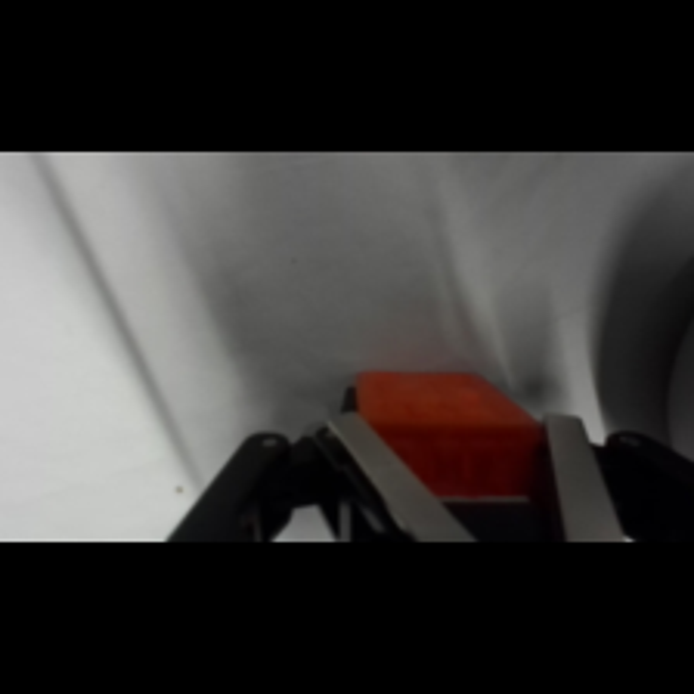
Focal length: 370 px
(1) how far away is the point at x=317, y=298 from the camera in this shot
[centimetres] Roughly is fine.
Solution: 15
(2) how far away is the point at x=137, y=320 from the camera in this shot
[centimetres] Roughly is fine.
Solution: 15
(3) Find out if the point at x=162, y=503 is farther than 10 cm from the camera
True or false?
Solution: true
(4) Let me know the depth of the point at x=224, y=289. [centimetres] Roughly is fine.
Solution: 15
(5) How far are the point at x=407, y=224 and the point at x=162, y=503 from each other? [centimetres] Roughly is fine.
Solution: 16
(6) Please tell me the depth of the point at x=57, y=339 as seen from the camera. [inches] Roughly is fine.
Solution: 6
